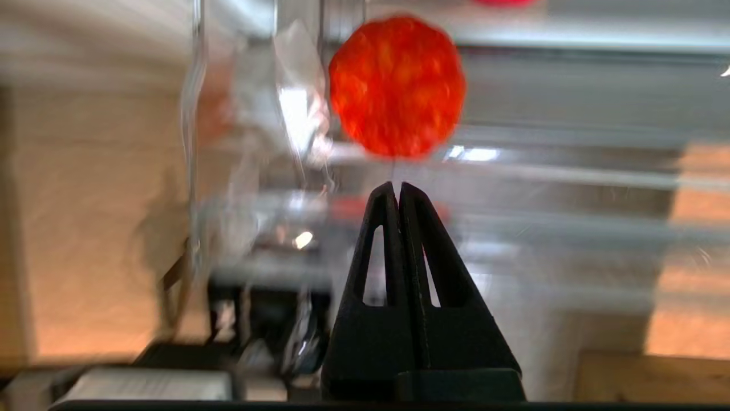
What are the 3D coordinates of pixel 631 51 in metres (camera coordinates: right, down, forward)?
(0.197, -0.115, 0.269)

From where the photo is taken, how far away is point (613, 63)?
0.923 ft

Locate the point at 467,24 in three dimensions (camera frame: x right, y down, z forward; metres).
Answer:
(0.072, -0.128, 0.258)

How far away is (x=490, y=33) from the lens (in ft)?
0.864

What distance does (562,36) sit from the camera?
0.261m

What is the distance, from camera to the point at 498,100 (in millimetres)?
300

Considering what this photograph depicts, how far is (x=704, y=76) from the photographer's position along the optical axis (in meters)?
0.278

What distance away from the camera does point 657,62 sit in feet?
0.913

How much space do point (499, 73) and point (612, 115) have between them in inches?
3.74

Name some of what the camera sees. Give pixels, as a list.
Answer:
- tomato (397, 85)

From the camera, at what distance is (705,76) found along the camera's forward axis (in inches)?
10.93

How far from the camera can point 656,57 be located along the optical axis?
273 millimetres
